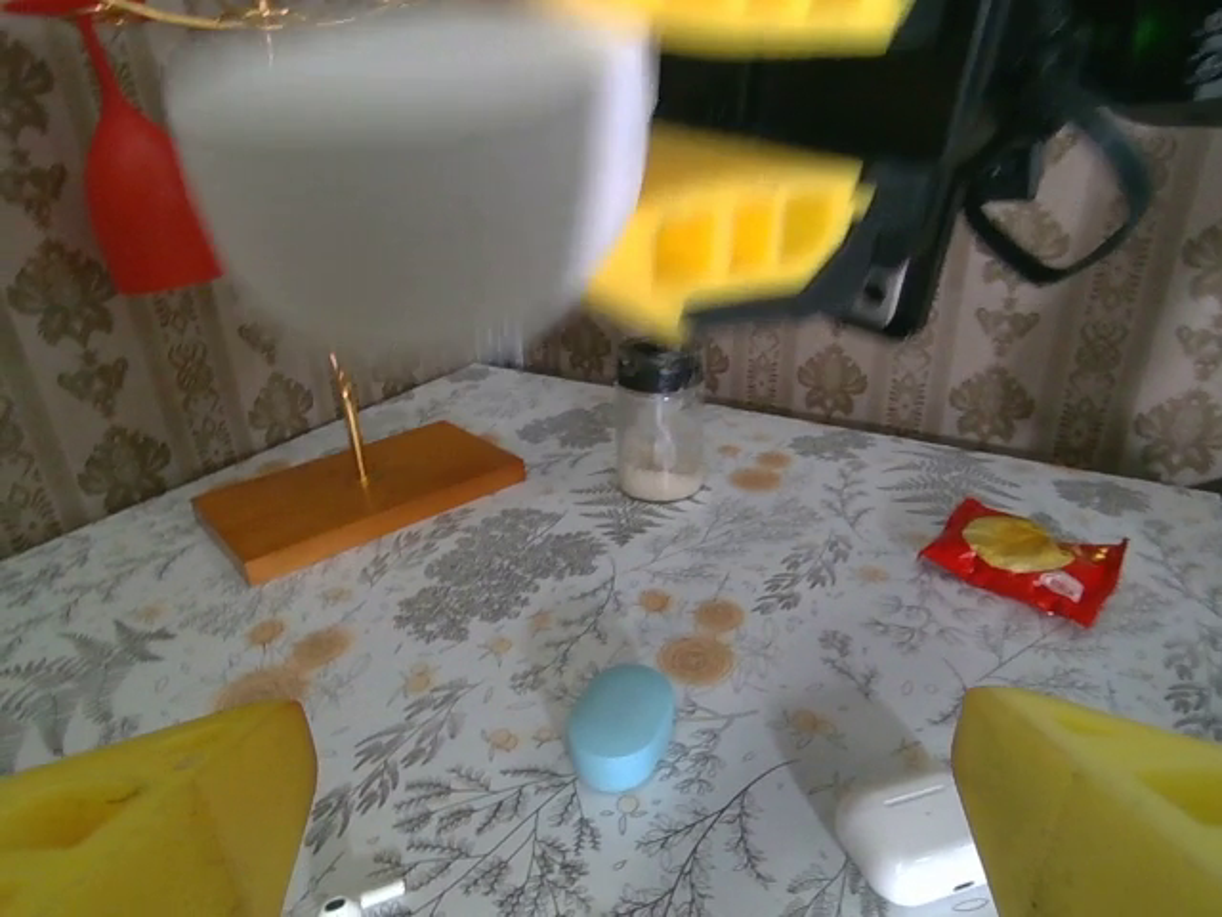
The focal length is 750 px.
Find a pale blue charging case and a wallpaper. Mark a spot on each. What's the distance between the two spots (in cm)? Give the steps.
Pale blue charging case: at (621, 725), depth ≈ 31.3 cm
Wallpaper: at (134, 396), depth ≈ 56.6 cm
Gap across the image ≈ 40.5 cm
Depth gap = 56.6 − 31.3 = 25.3 cm
Distance = √(gap across the image² + depth gap²) = √(40.5² + 25.3²) = 47.8 cm
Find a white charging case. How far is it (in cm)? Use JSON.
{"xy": [905, 831], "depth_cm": 26.6}
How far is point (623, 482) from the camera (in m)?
0.556
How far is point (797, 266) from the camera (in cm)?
12.7
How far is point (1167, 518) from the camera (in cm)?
50.2
